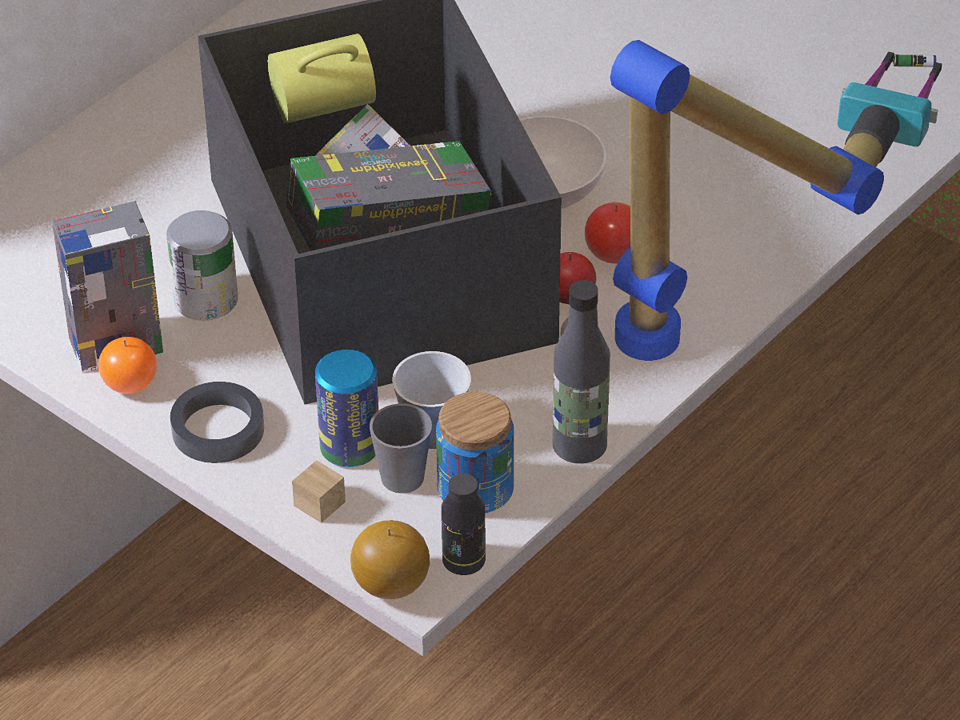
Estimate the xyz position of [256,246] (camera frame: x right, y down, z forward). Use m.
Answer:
(-0.253, -0.129, 3.304)

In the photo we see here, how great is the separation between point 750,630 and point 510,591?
0.339 m

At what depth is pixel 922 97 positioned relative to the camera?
3.406 metres

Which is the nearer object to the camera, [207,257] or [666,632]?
[207,257]

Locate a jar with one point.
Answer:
(477,446)

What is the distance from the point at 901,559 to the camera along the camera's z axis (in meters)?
4.111

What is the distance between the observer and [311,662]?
13.071ft

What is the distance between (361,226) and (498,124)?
0.732 ft

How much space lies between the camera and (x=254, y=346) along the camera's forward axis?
3.308 meters

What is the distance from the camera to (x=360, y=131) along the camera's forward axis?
3347mm

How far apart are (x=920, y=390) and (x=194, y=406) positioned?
1484 millimetres

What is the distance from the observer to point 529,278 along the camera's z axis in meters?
3.221

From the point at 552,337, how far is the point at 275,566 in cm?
94.5

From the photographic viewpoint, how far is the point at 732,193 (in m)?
3.489

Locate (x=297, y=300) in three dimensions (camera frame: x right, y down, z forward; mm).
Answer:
(-196, -64, 3129)

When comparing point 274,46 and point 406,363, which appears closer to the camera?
point 406,363

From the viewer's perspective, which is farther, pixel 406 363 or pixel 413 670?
pixel 413 670

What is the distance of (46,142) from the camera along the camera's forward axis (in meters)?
3.562
